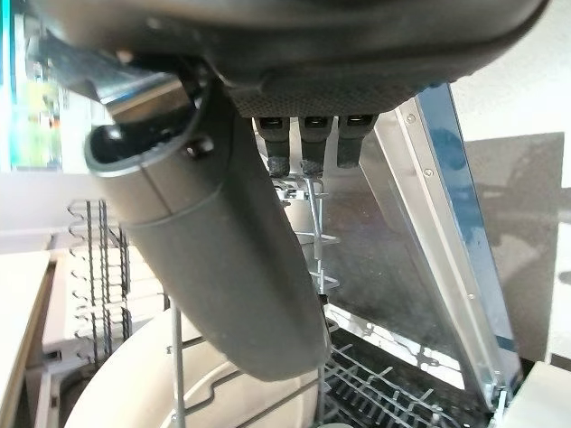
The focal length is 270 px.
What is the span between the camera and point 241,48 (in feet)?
0.159

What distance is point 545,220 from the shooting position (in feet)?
1.793

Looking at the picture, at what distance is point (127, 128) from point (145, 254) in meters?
0.027

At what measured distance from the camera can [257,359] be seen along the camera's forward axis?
8.1 cm

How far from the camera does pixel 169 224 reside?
5.4cm

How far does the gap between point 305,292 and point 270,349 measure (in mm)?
20

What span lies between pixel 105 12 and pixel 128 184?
0.089 ft

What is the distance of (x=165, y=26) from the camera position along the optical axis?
0.043 meters

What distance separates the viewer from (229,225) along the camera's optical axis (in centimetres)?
5.7

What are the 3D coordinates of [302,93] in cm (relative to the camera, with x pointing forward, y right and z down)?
(6.5, 0.4, -2.8)

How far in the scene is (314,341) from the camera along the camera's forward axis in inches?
3.38

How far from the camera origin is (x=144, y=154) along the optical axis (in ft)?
0.160

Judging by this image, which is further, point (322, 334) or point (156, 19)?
point (322, 334)

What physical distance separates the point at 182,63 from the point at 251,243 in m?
0.036

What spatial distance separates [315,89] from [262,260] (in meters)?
0.041

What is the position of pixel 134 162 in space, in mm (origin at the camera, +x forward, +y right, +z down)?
(48, -27, -9)

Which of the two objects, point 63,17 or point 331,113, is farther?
point 331,113

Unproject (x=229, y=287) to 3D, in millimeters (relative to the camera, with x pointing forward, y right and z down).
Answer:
(64, -13, 17)

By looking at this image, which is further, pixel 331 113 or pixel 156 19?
pixel 331 113

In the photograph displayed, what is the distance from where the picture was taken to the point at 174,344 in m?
0.143
